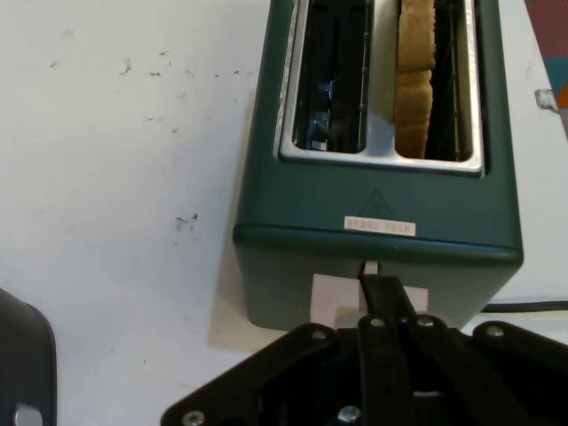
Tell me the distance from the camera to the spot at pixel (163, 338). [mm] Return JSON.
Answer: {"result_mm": 372}
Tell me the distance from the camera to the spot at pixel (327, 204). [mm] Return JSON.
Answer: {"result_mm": 236}
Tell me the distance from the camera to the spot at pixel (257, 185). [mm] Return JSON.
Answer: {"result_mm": 243}
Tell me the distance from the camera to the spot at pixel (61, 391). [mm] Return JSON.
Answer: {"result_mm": 357}
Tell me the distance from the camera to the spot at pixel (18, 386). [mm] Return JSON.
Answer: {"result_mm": 304}
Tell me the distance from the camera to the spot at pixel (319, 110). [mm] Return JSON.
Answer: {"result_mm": 372}
